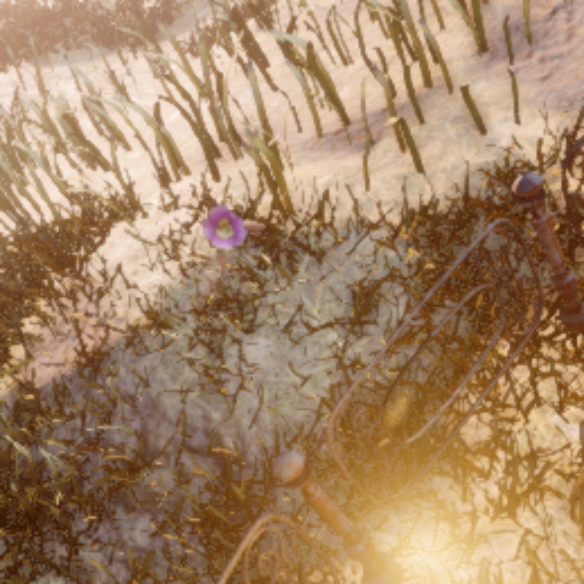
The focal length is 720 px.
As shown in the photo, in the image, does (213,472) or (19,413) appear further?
(19,413)

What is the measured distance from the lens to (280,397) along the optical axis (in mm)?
5378

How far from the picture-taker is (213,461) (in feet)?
17.1

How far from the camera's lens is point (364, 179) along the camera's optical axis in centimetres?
642

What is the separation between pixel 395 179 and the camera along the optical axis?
629 cm

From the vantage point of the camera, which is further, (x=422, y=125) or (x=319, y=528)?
(x=422, y=125)

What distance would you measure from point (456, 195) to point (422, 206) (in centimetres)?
46

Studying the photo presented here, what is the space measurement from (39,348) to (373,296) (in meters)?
2.97

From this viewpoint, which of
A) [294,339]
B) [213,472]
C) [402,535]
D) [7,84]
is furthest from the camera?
[7,84]

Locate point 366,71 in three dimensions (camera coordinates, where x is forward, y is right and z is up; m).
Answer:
(8.17, 0.84, 2.40)

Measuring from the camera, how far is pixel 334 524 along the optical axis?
136 inches

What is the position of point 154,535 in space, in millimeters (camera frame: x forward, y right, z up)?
(4933, -950, -1710)

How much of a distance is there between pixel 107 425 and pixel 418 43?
4.44 metres

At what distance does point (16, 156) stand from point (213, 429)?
9.30 meters

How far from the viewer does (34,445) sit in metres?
5.63

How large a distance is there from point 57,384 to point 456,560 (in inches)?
128

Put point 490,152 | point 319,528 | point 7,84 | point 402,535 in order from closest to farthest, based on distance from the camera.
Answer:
point 402,535 → point 319,528 → point 490,152 → point 7,84

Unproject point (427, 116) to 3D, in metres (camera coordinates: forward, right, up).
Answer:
(6.76, 1.26, 1.59)

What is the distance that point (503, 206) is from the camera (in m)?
5.60

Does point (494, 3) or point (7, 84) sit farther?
point (7, 84)

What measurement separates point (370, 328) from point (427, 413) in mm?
1088

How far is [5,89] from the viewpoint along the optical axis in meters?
15.0

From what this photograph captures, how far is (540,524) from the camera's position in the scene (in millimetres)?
3913
